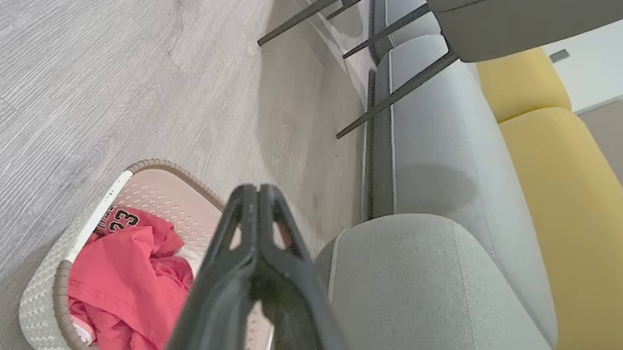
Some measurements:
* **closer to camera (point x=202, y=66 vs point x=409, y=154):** Point x=202, y=66.
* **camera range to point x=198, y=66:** 0.81 m.
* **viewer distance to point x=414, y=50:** 1.72 m.
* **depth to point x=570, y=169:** 1.79 m.
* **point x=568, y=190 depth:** 1.73 m.
